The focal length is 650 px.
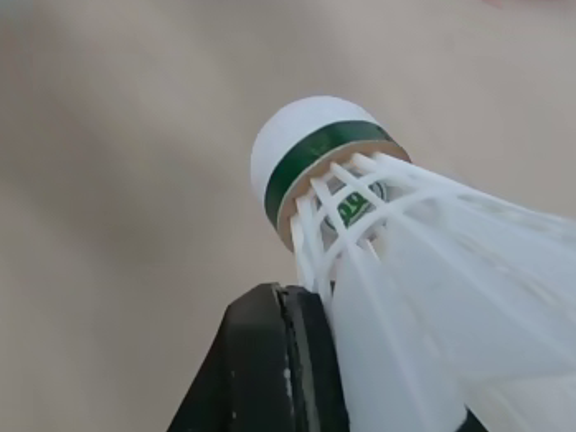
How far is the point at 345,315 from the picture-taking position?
75mm

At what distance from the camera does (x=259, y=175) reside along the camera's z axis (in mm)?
106

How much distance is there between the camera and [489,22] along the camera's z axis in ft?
1.410

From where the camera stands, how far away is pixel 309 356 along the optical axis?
0.222 ft

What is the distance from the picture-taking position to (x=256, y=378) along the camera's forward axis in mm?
65

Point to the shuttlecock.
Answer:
(424, 271)

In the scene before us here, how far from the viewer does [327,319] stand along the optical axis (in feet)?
0.245

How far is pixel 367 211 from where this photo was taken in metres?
0.095

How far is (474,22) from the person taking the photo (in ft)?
1.392
